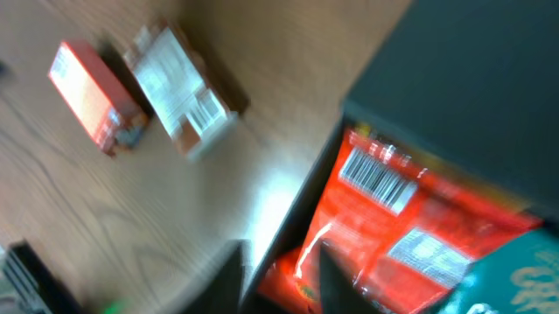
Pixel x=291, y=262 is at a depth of 21.7 centimeters.
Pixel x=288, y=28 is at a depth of 26.9 centimeters.
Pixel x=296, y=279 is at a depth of 21.0 centimeters.
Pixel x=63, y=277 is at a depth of 45.0 centimeters.
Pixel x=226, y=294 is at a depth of 7.5 centimeters.
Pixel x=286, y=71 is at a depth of 27.2 centimeters.
